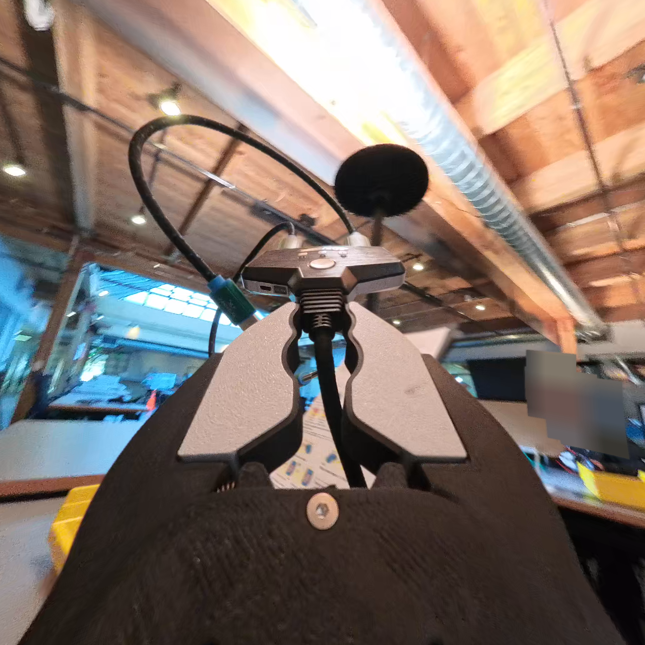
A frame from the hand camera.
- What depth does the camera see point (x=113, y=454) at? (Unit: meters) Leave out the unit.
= 0.98
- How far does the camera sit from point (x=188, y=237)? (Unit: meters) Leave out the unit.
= 4.70
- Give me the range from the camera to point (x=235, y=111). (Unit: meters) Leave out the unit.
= 1.69
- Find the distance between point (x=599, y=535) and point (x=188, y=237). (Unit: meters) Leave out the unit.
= 5.48
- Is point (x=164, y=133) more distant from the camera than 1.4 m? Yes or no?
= yes
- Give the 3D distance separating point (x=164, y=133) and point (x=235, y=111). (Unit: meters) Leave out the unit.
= 1.66
